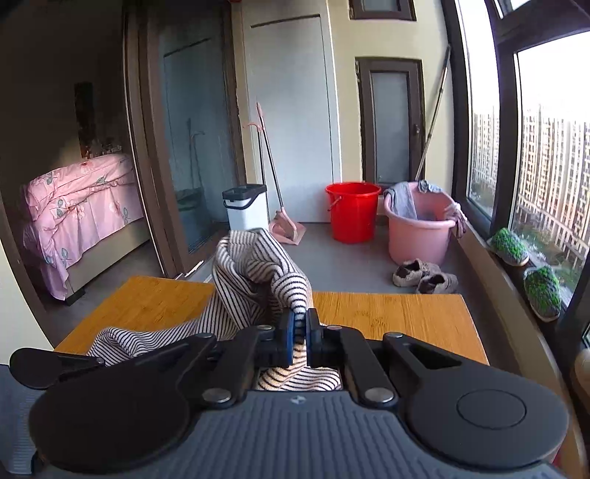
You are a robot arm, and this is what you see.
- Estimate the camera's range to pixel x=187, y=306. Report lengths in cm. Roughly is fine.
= 36
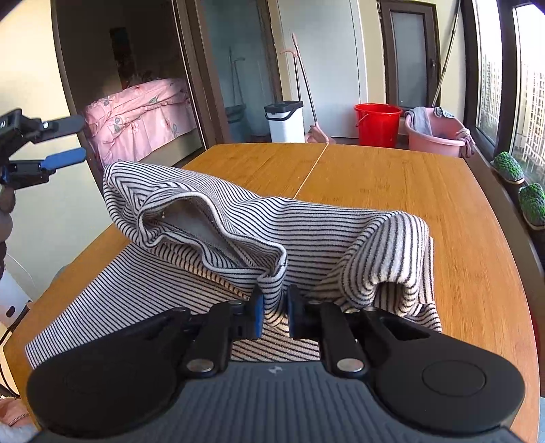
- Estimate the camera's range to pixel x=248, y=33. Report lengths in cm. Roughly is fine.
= 151
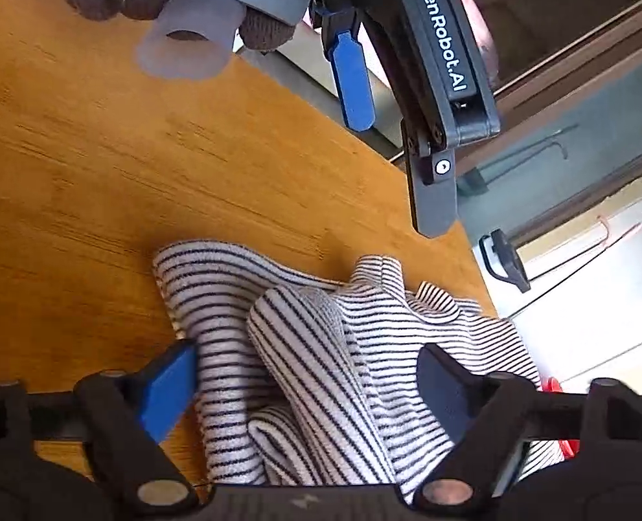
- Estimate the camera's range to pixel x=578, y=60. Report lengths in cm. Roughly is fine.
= 115
